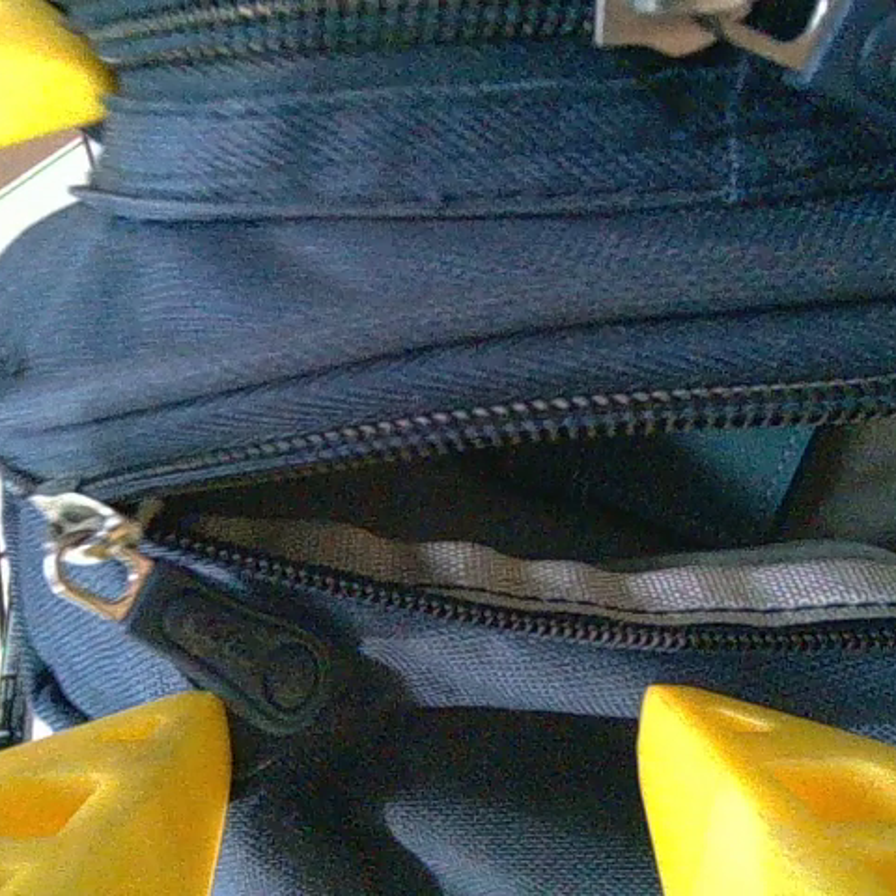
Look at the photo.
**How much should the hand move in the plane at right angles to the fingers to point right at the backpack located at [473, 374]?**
0.3 cm right and 4.9 cm up in the gripper frame.

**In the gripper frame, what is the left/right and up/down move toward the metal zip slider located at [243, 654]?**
I'd say 2.2 cm left and 1.3 cm up.

